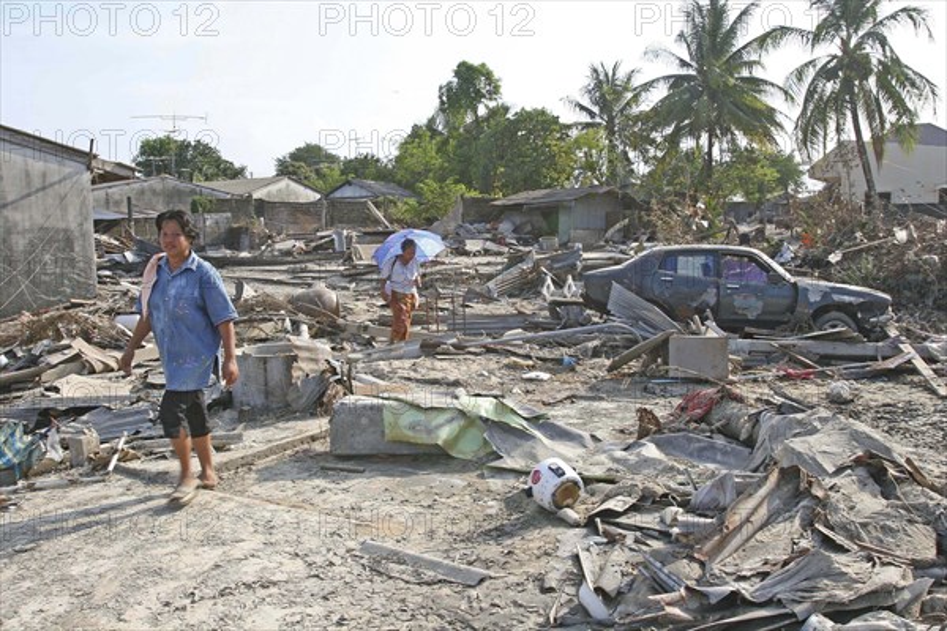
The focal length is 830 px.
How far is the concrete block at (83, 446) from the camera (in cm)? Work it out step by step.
Edges: (84, 430), (84, 465)
Physical span ≈ 27.3 cm
Span in the image = 465 − 430 = 35 px
Depth = focal length × physical span / span in the image = 830 × 27.3 / 35 = 647.4 cm
